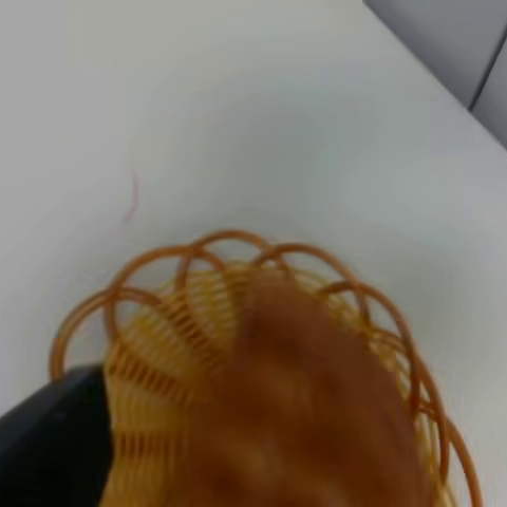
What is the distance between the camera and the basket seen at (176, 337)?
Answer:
25.8cm.
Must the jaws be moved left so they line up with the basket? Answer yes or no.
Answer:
Yes.
